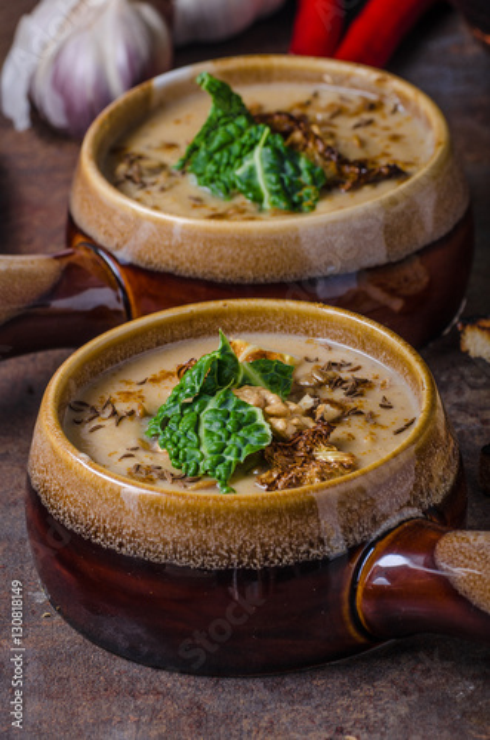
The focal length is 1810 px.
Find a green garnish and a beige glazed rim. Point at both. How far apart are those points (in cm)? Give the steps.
Green garnish: pixel (218, 415), depth ≈ 50.1 cm
Beige glazed rim: pixel (242, 512), depth ≈ 46.0 cm
Gap in the image plane ≈ 2.5 cm
Depth gap = 50.1 - 46.0 = 4.1 cm
Total distance = √(gap in the image plane² + depth gap²) = √(2.5² + 4.1²) = 4.8 cm
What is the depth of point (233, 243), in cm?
57.8
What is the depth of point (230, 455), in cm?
48.8
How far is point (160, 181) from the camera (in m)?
0.638
